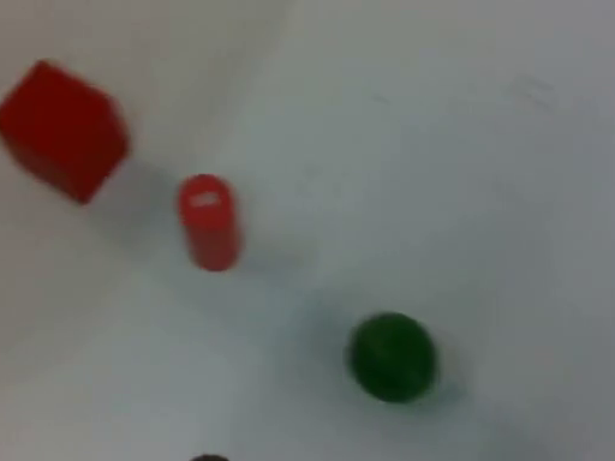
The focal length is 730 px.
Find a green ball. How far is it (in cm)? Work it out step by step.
Location: (392, 351)
Edges: (360, 325), (427, 392)
Span in the image = √((427 - 360)² + (392 - 325)²) = 95 px
Actual span ≈ 4.5 cm
Distance = focal length × actual span / span in the image = 730 × 4.5 / 95 = 34.6 cm
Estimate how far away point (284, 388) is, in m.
0.383
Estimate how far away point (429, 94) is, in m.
0.446
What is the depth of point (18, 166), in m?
0.429
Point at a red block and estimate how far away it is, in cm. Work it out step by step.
Location: (61, 126)
Edges: (13, 90), (113, 168)
Span in the image = √((113 - 13)² + (168 - 90)²) = 127 px
Actual span ≈ 6.6 cm
Distance = focal length × actual span / span in the image = 730 × 6.6 / 127 = 37.9 cm
